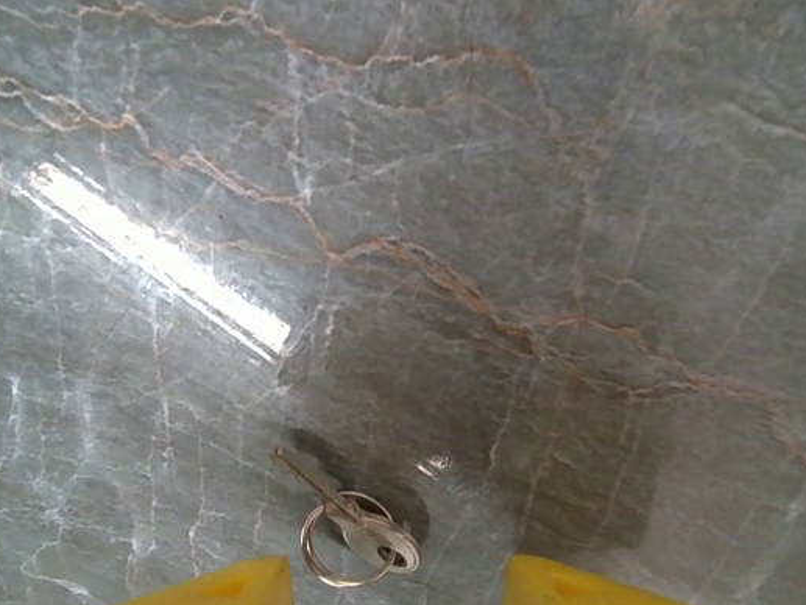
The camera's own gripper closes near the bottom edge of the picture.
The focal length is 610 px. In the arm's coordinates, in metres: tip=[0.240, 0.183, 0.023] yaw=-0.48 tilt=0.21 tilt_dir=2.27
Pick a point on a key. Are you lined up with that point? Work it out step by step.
Key: pixel (346, 529)
Spot straight below the gripper: (408, 549)
Gap right in the image ≈ -0.010 m
Gap up in the image ≈ 0.003 m
Image right, in the arm's axes = (cos(yaw), sin(yaw)) = (cos(-0.48), sin(-0.48)) = (0.887, -0.462)
Image up, in the arm's axes = (-sin(yaw), cos(yaw)) = (0.462, 0.887)
Move = gap right × image right + gap up × image up = -0.010 × (0.887, -0.462) + 0.003 × (0.462, 0.887) = (-0.007, 0.007) m
Target = tip + move = (0.240, 0.183) + (-0.007, 0.007) = (0.233, 0.190) m
Distance to move = √((-0.007)² + 0.007²) = 0.010 m
Lined up (within 0.02 m)? 0.010 < 0.02, so yes
